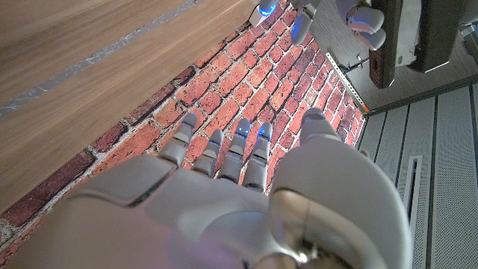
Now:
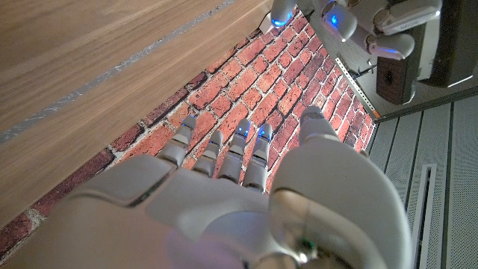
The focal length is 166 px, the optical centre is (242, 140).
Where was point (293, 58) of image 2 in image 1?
[284, 52]
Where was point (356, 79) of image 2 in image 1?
[346, 74]
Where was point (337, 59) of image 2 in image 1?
[327, 54]
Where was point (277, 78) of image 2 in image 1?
[268, 73]
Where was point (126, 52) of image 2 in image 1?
[98, 42]
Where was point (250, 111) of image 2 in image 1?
[241, 107]
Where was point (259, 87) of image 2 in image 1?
[250, 82]
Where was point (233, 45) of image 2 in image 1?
[222, 39]
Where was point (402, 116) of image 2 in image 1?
[390, 109]
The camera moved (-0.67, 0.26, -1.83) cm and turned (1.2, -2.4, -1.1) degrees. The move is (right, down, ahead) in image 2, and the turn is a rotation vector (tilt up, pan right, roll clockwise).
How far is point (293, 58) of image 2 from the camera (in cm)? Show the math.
Same point in image 1: (284, 52)
Lens distortion: small, but non-square pixels can throw off triangulation
Depth by eye ≈ 85.4 cm
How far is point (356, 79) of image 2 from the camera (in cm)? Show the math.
Same point in image 1: (346, 74)
Lens distortion: small, but non-square pixels can throw off triangulation
Depth by eye ≈ 184.4 cm
